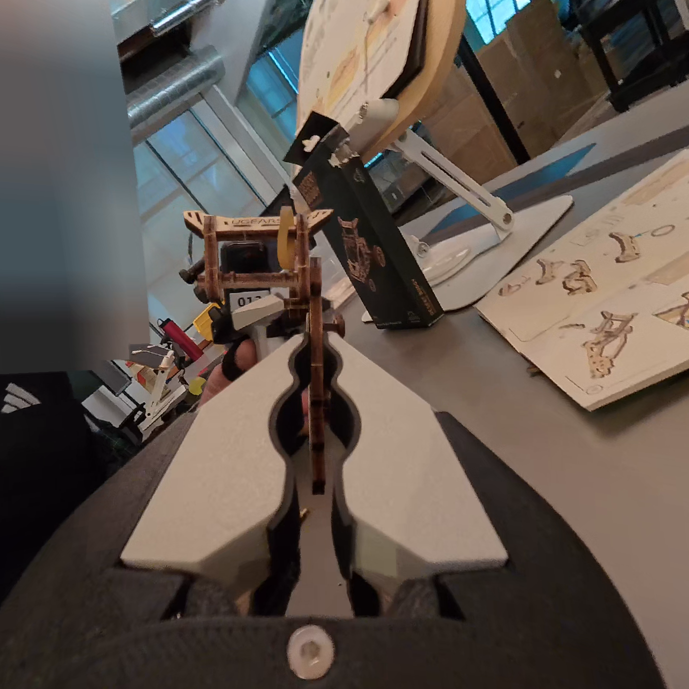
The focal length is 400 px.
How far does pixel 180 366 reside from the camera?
167.8 centimetres

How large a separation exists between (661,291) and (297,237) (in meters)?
0.189

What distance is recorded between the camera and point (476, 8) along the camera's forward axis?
477.0cm

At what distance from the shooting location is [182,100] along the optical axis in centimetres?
462.4

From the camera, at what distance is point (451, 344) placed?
33.0 centimetres

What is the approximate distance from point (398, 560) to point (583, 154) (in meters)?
0.571

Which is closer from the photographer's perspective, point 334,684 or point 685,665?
point 334,684

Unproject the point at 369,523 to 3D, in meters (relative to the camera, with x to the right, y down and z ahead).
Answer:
(0.004, 0.031, 0.068)

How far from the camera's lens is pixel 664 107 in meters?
0.451

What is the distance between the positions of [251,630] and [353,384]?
6.3 centimetres

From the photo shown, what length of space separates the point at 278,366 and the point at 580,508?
0.128m

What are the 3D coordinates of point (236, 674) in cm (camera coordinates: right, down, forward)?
(-1.3, 3.9, 4.3)

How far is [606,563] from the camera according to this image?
13.3 centimetres

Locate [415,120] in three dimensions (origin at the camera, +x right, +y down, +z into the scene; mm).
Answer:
(49, -161, 313)

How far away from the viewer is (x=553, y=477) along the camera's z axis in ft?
0.563

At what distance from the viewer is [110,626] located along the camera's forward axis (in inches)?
1.97

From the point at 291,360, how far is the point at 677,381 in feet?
0.535

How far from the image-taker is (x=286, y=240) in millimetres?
146
